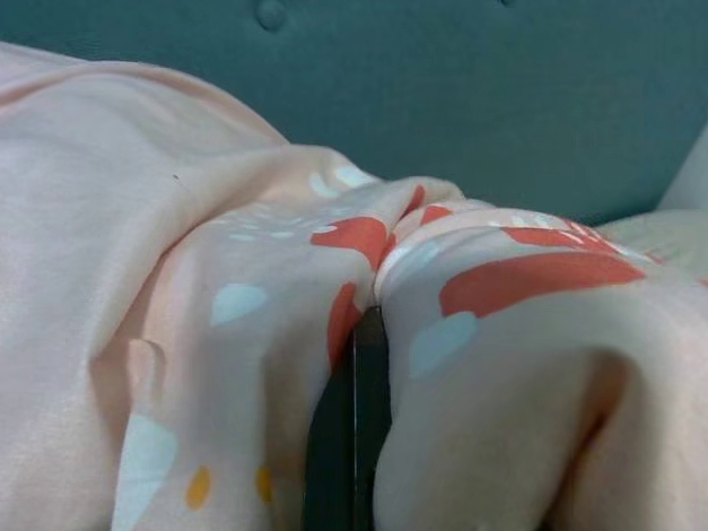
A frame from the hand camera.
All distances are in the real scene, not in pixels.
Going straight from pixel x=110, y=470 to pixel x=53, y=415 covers thirteen millimetres.
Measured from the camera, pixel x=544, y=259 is seventy-one millimetres away.
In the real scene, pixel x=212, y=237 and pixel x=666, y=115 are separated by six hundred seventeen millimetres, point to point.
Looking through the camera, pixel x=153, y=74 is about one hundred ninety-nine millimetres away.
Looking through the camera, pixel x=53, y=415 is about seventy-six millimetres away.
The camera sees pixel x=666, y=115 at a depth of five hundred forty-one millimetres.
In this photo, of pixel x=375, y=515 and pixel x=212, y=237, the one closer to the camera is pixel x=375, y=515.
